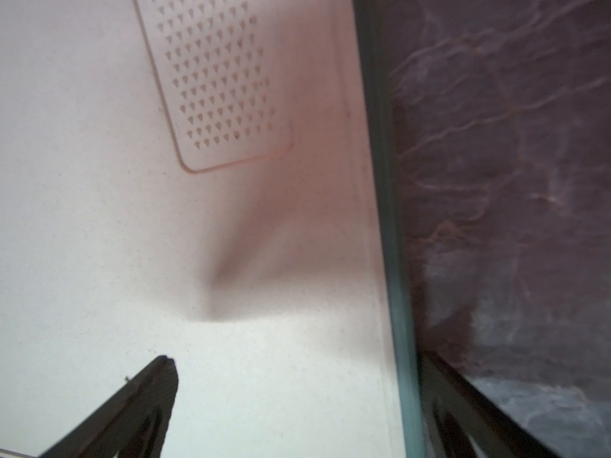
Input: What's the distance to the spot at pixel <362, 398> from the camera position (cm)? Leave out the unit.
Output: 10.7
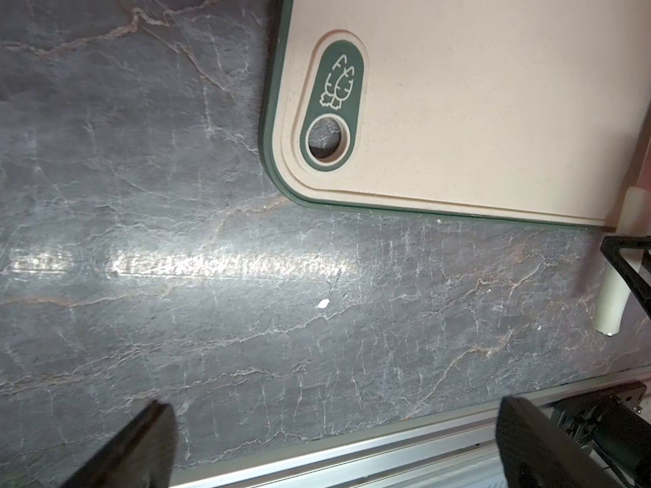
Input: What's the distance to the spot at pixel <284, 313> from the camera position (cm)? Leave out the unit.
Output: 24.4
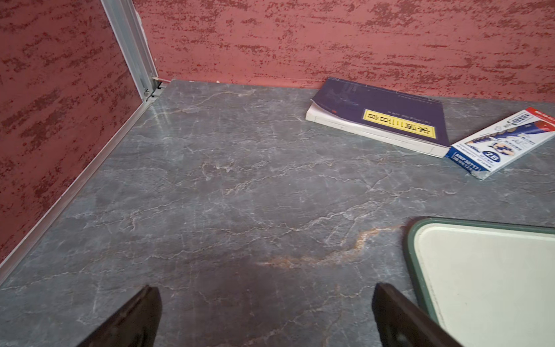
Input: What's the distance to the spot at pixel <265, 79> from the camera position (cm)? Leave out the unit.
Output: 43.3
